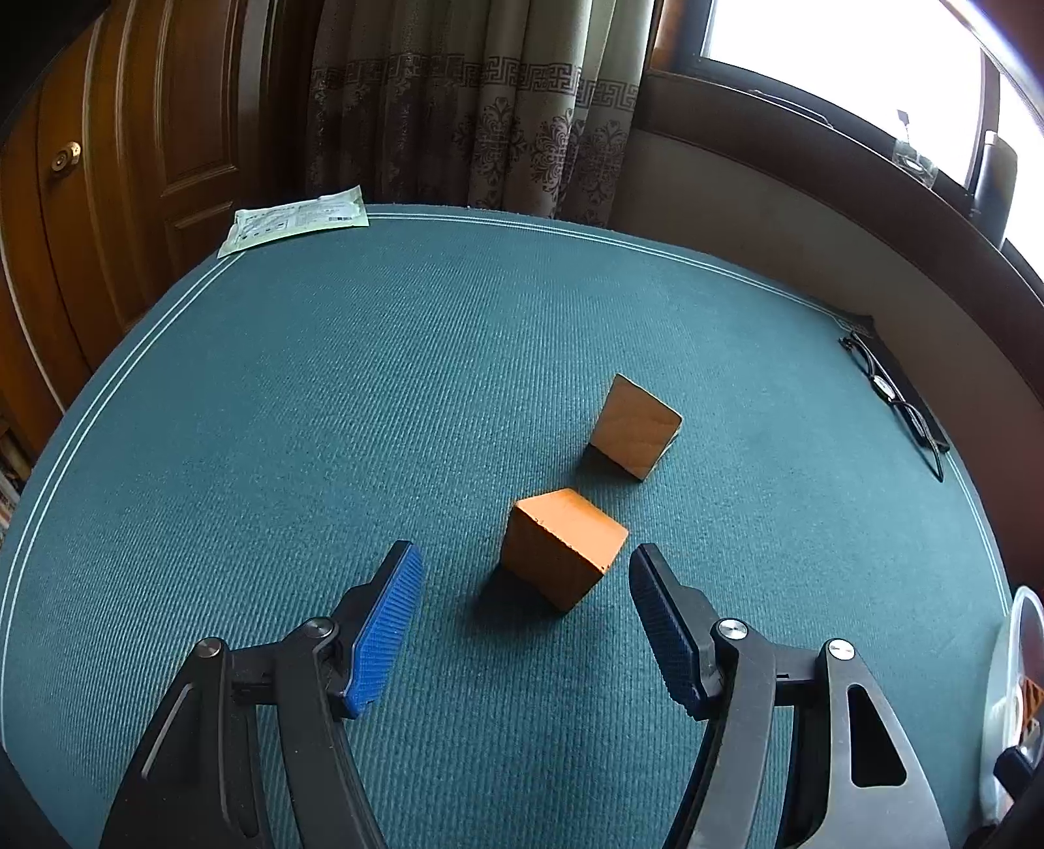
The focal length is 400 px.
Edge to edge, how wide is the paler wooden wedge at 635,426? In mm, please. I'd say 30 mm.
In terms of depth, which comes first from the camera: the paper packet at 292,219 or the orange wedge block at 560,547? The orange wedge block sits closer.
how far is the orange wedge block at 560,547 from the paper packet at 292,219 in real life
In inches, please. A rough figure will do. The distance is about 15 in.
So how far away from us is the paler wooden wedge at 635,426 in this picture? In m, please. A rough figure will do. The depth is 0.15 m.
